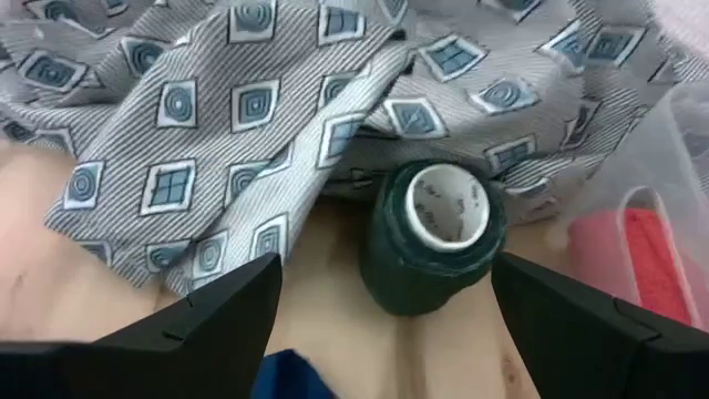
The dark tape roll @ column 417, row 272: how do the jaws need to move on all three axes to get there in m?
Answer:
right 0.009 metres, then down 0.005 metres, then forward 0.005 metres
